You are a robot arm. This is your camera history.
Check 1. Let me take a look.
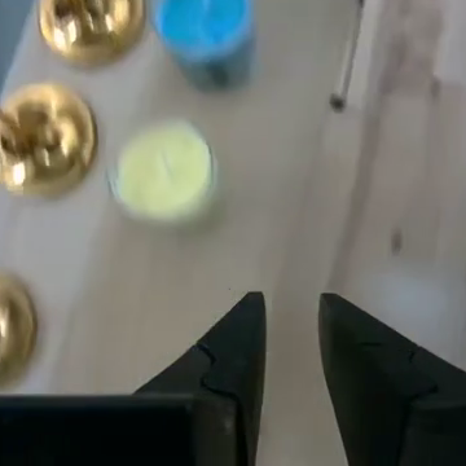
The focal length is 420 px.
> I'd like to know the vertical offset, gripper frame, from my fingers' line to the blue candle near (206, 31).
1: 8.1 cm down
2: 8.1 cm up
2
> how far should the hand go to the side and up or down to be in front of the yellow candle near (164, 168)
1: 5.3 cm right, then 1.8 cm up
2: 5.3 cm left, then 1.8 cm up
2
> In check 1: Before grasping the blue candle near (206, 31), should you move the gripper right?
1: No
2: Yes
1
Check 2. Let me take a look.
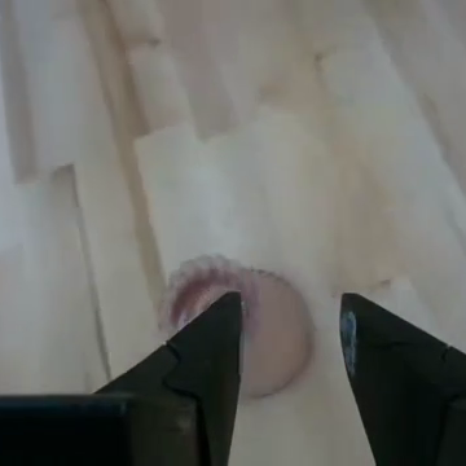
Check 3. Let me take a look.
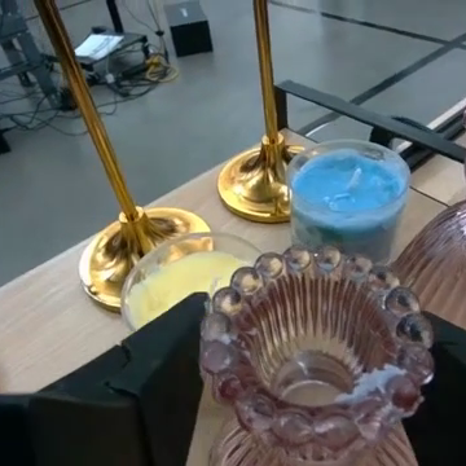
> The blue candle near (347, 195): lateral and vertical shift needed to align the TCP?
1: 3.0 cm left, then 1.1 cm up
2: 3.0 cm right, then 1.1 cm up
2
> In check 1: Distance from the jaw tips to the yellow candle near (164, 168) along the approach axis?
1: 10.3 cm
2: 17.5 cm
1
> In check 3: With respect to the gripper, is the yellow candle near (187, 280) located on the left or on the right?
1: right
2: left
2
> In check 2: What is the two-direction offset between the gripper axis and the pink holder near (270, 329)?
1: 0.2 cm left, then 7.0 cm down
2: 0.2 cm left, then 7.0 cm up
1
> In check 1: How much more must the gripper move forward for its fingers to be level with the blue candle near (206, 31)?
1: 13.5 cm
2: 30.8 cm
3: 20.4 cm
1
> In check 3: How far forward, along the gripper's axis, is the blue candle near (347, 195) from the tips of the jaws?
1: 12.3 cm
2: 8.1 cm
2
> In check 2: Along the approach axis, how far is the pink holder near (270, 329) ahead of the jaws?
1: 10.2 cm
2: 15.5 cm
1
